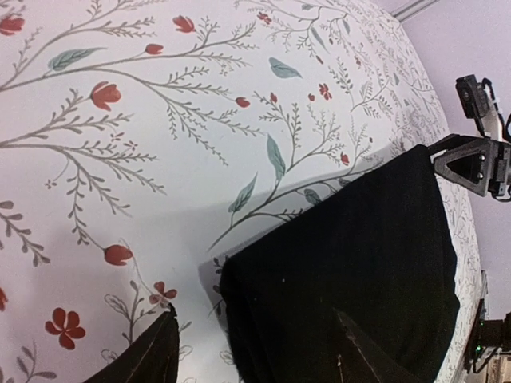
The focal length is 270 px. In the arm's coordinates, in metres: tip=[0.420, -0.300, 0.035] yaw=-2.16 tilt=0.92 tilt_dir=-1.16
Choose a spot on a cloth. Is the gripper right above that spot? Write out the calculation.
Cloth: at (351, 255)
Where the gripper would land: (214, 313)
Gap right in the picture ≈ 0.083 m
Gap up in the picture ≈ 0.027 m
Picture right, in the arm's axes = (cos(yaw), sin(yaw)) = (cos(-2.16), sin(-2.16)) = (-0.556, -0.831)
Picture up, in the arm's axes = (-sin(yaw), cos(yaw)) = (0.831, -0.556)
Move = gap right × picture right + gap up × picture up = 0.083 × (-0.556, -0.831) + 0.027 × (0.831, -0.556) = (-0.024, -0.084) m
Goal = tip + move = (0.420, -0.300) + (-0.024, -0.084) = (0.396, -0.384) m
Length of the move = √((-0.024)² + (-0.084)²) = 0.087 m
Lined up (within 0.02 m)? 0.087 ≥ 0.02, so no
